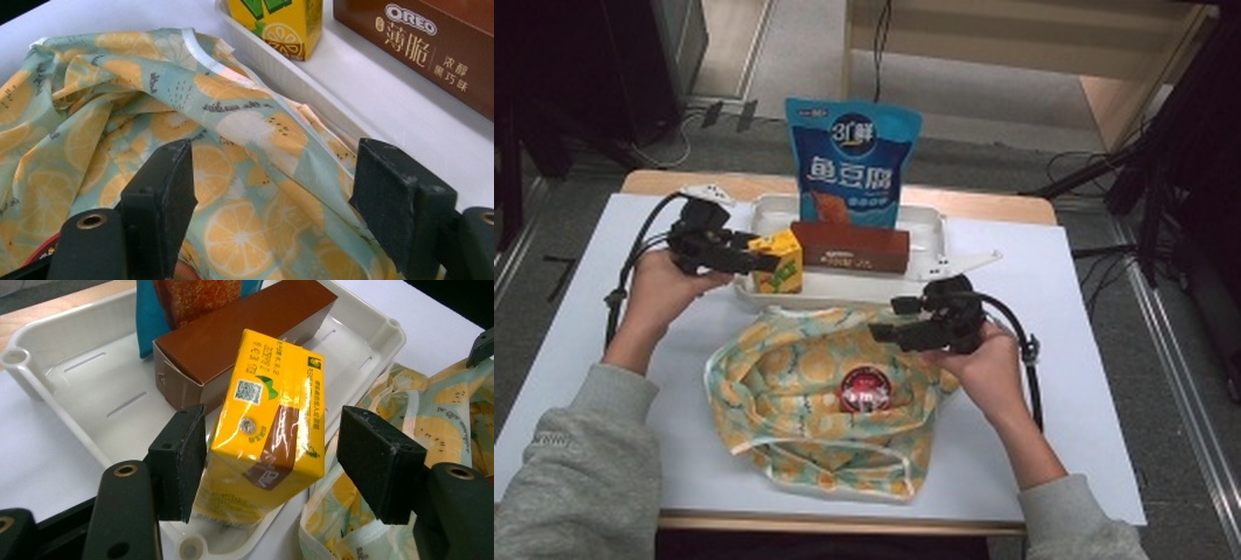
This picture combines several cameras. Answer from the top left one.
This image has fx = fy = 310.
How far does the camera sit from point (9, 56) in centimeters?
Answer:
around 38.7 centimeters
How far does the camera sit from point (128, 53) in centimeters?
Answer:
around 21.8 centimeters
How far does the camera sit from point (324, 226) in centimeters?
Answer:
around 10.4 centimeters
